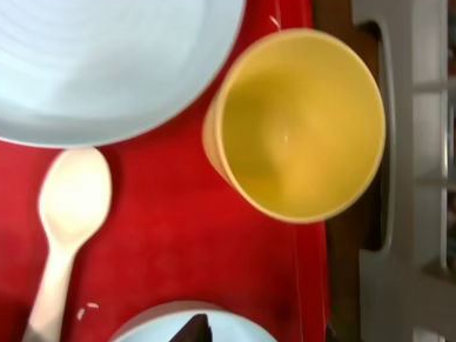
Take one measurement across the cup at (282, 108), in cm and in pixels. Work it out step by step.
Physical size: about 7.6 cm
Endpoints: (235, 61), (364, 190)
Size in the image = sqrt((364 - 235)^2 + (190 - 61)^2) = 182 px
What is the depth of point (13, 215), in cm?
19.6
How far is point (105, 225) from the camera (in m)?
0.211
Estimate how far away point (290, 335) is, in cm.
25.8
